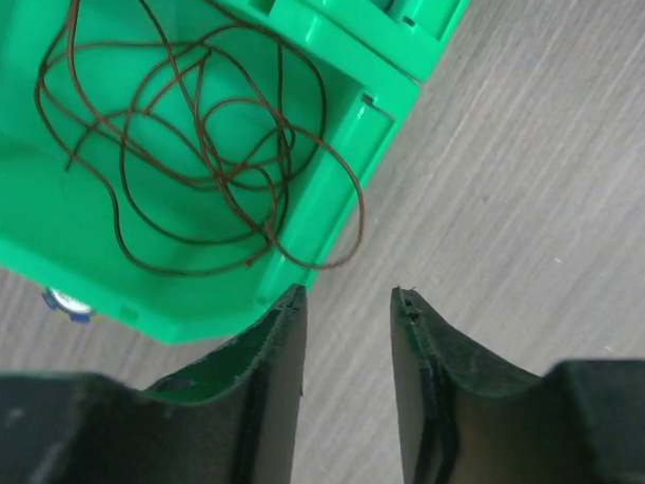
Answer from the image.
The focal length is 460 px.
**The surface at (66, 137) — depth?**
226 mm, roughly.

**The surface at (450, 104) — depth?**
207 mm, roughly.

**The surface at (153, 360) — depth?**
265 mm, roughly.

